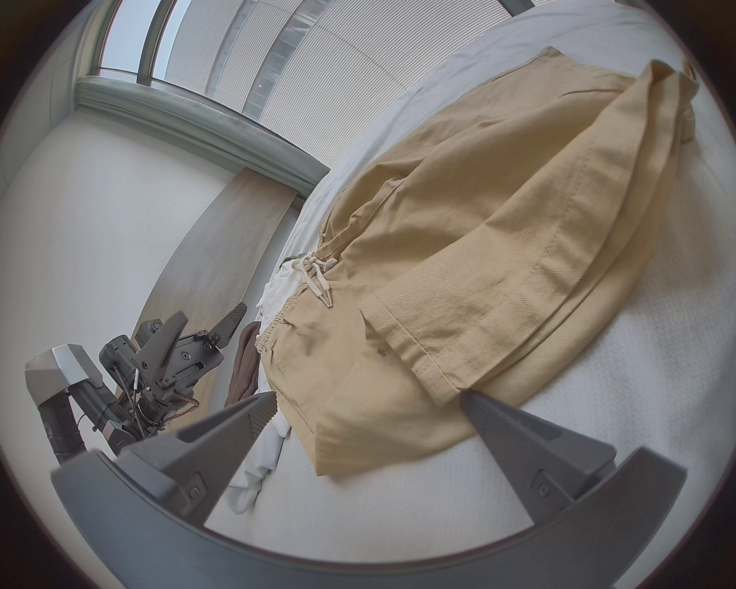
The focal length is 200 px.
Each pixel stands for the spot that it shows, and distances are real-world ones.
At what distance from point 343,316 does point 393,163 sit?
160 millimetres

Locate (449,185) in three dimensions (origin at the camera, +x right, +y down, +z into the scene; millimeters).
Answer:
(53, -69, 110)

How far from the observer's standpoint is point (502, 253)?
0.290 ft

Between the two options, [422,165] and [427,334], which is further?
[422,165]

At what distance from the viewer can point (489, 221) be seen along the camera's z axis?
3.84 inches

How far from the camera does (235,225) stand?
89.2cm

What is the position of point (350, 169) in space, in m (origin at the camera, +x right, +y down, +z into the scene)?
(-0.047, -0.384, 0.544)

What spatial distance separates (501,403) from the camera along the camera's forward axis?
0.201 ft

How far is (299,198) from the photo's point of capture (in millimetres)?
1217

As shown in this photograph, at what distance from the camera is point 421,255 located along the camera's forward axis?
0.146 metres

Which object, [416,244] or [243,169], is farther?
[243,169]

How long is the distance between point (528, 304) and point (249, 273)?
1.017m

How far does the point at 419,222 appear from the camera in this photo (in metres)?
0.136

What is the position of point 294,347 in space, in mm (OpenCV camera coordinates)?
(-95, 69, 248)

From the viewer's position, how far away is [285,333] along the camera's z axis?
0.853 ft

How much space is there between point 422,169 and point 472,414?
14.9 cm

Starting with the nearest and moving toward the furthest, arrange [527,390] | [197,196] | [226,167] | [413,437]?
[527,390]
[413,437]
[197,196]
[226,167]

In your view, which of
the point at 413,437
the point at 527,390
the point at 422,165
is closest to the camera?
the point at 527,390

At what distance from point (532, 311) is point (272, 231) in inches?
45.87

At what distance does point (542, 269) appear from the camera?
7.2cm

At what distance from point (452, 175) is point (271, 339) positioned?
0.935 ft

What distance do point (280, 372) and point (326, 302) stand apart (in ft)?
0.369

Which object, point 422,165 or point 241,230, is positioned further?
point 241,230
